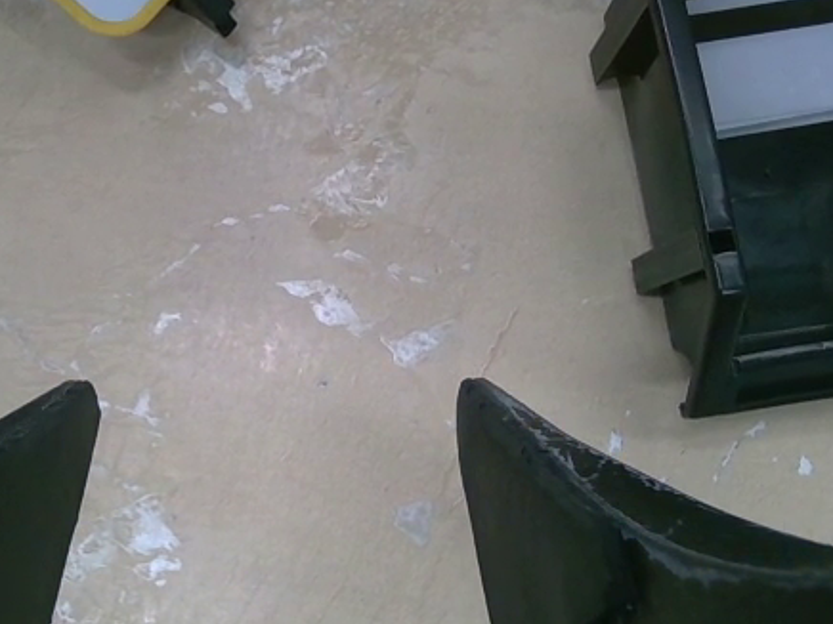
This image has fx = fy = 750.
So in this frame, is the gripper off to the right or the left of the pale card at column 784, row 56?
Left
If the gripper moves 9.1 inches straight forward, do its fingertips undershoot the position level with the pale card at column 784, row 56?
No
